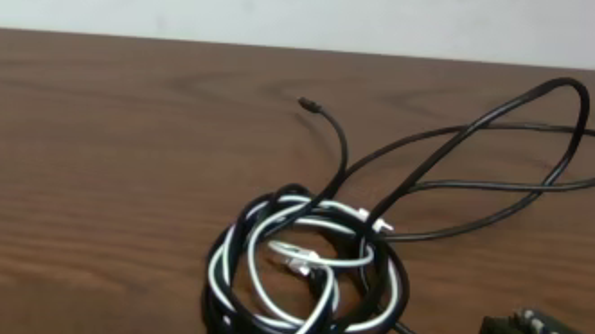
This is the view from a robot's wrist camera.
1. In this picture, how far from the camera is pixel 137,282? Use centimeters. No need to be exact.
approximately 32 centimeters
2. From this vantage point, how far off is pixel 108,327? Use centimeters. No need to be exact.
approximately 29 centimeters
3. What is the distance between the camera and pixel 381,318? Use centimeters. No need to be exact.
approximately 30 centimeters
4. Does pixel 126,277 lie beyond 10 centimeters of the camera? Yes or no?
yes
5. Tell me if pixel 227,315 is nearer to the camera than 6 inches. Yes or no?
no
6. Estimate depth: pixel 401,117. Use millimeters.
approximately 516 millimeters
